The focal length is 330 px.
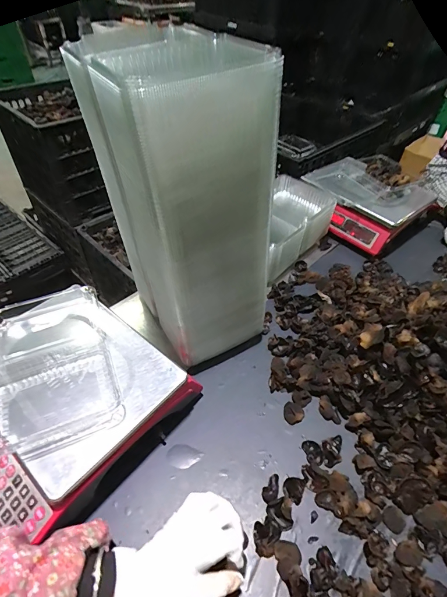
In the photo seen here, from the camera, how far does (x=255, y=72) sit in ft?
1.072

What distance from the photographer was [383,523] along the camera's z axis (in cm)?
45.6

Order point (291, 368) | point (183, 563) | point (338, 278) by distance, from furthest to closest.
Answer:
point (338, 278) → point (291, 368) → point (183, 563)

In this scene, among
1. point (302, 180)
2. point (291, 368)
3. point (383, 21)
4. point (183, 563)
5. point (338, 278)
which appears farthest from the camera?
point (383, 21)

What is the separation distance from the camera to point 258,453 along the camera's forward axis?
520mm

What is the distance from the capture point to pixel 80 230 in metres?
1.027

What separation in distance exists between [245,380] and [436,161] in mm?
894

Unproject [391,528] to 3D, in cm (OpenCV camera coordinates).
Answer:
(23.2, 31.6, 45.4)

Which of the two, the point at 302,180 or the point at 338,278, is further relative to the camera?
the point at 302,180

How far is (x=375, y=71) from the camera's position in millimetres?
1613

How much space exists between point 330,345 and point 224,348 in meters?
0.196

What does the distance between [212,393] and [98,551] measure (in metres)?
0.281

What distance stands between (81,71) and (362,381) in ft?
1.857

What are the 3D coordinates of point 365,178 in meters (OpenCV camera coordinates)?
(0.387, -0.327, 0.896)

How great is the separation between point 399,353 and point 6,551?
54.5 cm

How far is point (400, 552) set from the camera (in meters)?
0.426

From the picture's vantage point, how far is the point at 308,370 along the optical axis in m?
0.579

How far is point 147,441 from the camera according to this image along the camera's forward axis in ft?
1.667

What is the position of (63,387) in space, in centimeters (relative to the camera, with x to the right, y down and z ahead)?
(-23.0, 12.9, 47.5)

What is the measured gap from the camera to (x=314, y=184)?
0.876 meters

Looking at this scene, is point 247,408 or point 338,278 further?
point 338,278

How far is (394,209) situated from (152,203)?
0.751 m

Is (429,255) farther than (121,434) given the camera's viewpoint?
Yes
